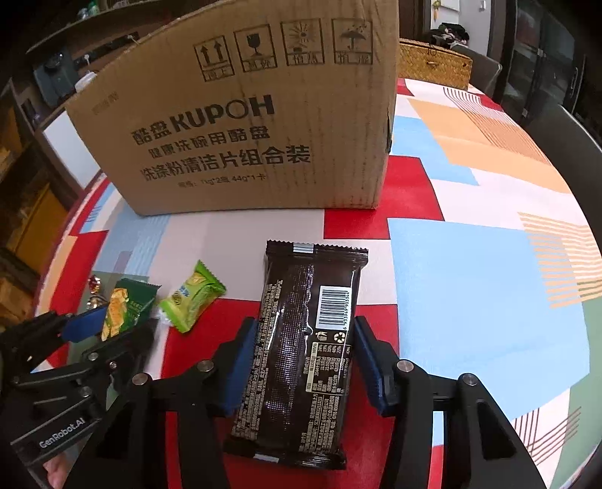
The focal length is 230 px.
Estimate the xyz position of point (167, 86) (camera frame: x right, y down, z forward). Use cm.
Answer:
(-7.4, -9.3, 8.2)

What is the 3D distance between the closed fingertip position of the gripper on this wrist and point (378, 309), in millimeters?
43

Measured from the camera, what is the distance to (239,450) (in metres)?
0.08

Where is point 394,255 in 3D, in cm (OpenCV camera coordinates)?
(6.0, -0.2, 14.7)

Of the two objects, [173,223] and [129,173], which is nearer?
[129,173]

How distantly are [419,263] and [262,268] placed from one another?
10.6 centimetres

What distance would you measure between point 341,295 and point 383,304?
0.04 metres

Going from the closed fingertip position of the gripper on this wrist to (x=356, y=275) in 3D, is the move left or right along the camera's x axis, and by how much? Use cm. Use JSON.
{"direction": "right", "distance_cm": 2.6}

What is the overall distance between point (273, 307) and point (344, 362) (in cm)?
4.4

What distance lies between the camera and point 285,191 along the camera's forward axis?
15.5cm

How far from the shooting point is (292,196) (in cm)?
16.0

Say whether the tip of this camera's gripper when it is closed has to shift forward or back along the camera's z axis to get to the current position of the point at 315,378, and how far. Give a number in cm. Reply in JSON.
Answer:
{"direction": "back", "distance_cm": 3.4}

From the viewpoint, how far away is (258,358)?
101mm

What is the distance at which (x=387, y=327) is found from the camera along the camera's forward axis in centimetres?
12.5

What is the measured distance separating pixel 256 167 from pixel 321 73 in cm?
7.4

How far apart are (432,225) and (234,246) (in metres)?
0.15

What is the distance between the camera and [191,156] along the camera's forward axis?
12.9 cm

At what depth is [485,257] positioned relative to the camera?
13.7 centimetres

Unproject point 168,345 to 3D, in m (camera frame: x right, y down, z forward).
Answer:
(-0.093, 0.059, 0.132)

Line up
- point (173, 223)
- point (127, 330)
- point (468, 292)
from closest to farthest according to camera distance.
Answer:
point (127, 330), point (468, 292), point (173, 223)

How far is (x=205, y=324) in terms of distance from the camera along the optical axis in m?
0.14

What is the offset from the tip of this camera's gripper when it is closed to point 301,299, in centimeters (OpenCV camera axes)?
(-0.3, -1.6, -1.3)

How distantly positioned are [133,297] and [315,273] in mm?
118

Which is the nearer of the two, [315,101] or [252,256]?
[315,101]

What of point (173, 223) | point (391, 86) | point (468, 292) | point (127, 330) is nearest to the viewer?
point (391, 86)

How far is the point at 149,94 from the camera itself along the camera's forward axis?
84 mm

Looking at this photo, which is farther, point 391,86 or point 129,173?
point 129,173
